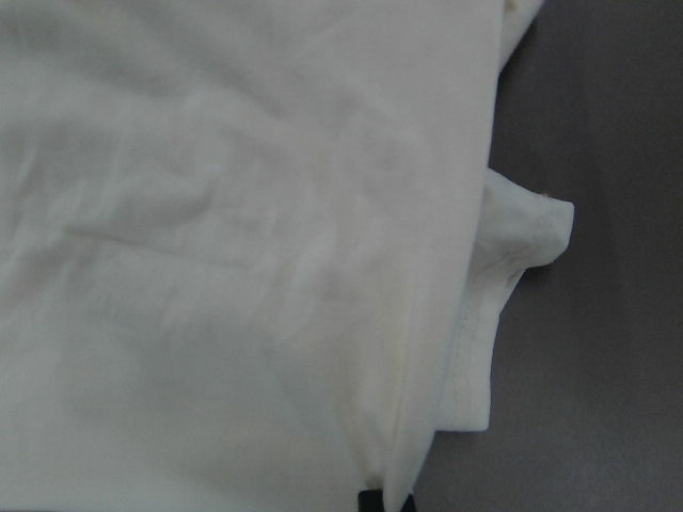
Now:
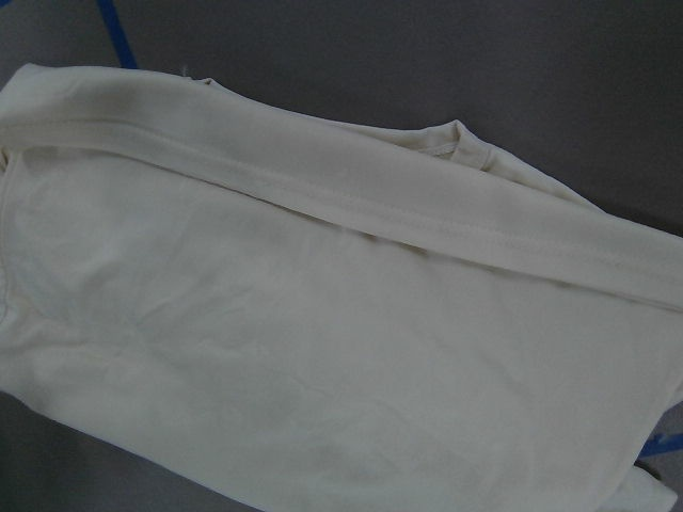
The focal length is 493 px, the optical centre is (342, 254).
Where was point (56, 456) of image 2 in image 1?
out of view
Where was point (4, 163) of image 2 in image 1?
out of view
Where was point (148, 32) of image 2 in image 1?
out of view
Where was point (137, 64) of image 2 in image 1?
out of view
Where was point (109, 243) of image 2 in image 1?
out of view
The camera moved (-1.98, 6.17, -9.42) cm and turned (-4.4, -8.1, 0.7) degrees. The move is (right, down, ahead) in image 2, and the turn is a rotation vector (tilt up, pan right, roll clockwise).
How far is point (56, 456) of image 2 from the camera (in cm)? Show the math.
Same point in image 1: out of view, so can't triangulate
Estimated depth ≈ 37.7 cm
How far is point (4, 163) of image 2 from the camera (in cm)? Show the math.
Same point in image 1: out of view, so can't triangulate
Estimated depth ≈ 32.4 cm
